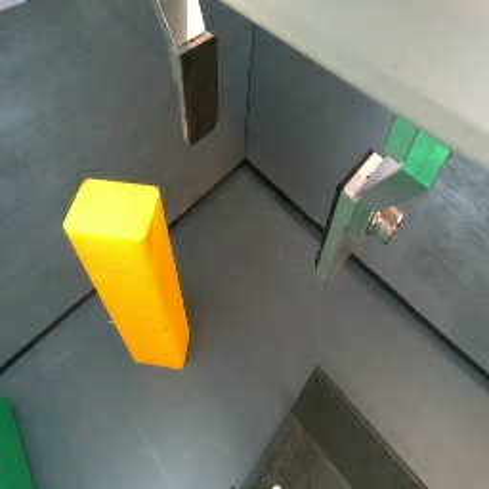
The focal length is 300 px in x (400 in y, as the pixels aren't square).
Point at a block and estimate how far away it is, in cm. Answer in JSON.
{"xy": [117, 232], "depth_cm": 16.7}
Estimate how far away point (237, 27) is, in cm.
39.5
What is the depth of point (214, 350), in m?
0.294
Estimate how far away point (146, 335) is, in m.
0.244
